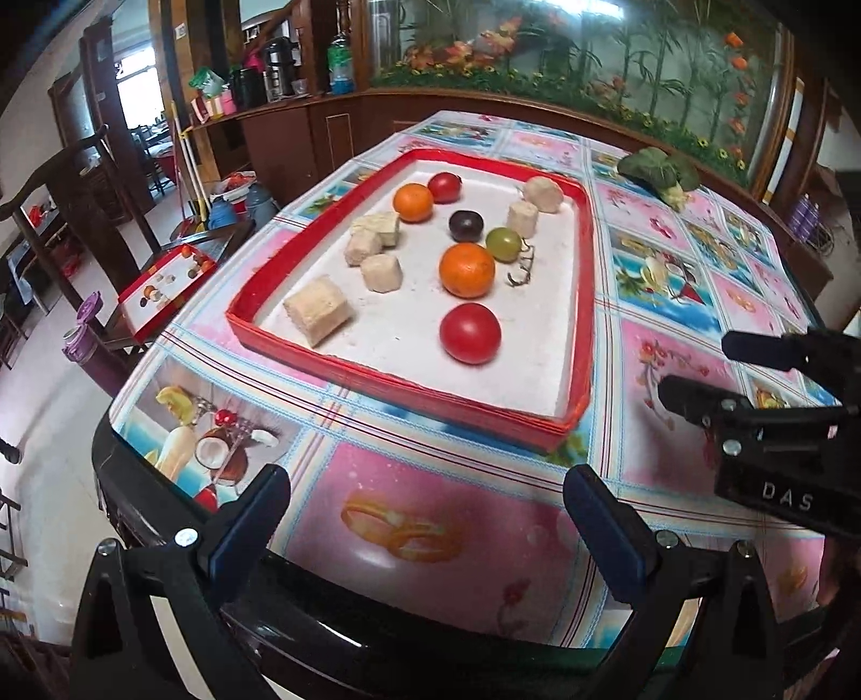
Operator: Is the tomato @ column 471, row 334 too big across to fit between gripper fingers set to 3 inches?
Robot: no
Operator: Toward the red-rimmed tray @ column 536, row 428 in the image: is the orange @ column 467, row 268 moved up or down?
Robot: down
